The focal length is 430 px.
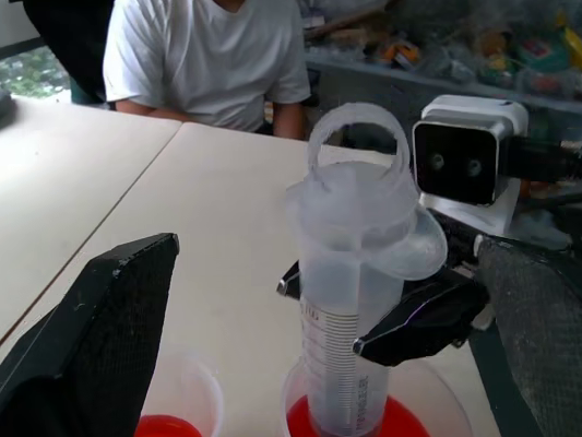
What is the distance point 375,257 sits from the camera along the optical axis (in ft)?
0.45

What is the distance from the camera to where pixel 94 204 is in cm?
48.3

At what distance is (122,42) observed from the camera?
2.862 feet

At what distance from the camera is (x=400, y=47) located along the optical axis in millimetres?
1436

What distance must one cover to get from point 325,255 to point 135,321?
73mm

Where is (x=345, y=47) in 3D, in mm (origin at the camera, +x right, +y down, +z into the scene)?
(184, -575, 1444)

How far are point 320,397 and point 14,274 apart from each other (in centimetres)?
32.3

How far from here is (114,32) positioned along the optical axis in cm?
87.3

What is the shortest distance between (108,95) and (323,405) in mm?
916

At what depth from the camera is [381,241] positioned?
0.14 m

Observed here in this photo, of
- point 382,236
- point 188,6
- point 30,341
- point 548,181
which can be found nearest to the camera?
point 30,341

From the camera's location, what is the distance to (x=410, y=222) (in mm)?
138

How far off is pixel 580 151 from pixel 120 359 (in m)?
0.19

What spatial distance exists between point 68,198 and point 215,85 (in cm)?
59.4

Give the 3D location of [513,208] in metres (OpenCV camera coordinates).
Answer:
(0.110, -0.005, 0.212)

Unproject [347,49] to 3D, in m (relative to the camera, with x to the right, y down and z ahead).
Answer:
(0.190, -0.566, 1.440)

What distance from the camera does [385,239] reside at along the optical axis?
0.444ft

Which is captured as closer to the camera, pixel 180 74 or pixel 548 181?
pixel 548 181

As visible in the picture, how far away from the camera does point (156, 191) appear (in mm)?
525

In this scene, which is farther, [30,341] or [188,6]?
[188,6]

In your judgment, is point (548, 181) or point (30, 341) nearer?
point (30, 341)

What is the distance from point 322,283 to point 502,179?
106 mm

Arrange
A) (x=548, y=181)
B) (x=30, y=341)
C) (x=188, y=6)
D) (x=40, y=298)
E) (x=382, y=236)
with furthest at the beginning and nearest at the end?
(x=188, y=6)
(x=40, y=298)
(x=548, y=181)
(x=382, y=236)
(x=30, y=341)
